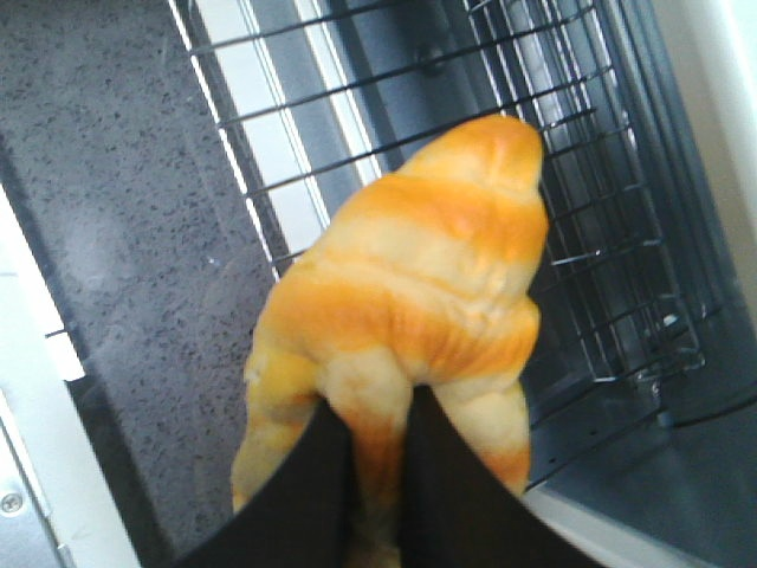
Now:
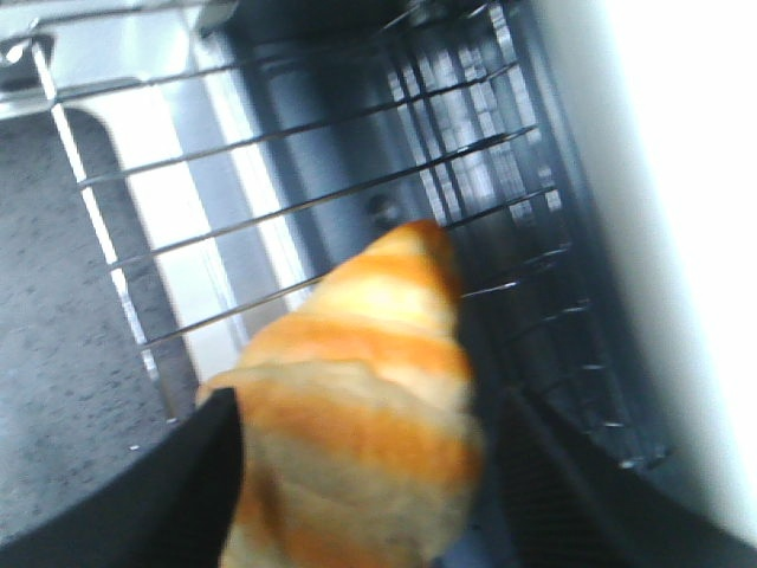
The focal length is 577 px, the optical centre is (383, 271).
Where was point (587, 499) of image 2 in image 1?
on the gripper
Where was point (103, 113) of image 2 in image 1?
out of view
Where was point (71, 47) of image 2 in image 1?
out of view
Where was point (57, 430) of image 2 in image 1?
[145, 238]
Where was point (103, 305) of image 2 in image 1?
[180, 134]
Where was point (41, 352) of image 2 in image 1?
[129, 170]
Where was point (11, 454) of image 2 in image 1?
[107, 255]
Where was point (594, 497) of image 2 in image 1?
on the gripper
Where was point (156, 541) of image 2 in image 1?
on the gripper
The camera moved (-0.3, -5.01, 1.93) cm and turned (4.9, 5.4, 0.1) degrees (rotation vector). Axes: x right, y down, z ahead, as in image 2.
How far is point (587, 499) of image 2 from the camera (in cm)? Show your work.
In image 1: it moves with the camera, so can't triangulate
Estimated depth ≈ 7.5 cm
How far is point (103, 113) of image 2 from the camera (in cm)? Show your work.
In image 1: out of view, so can't triangulate
Estimated depth ≈ 19.5 cm
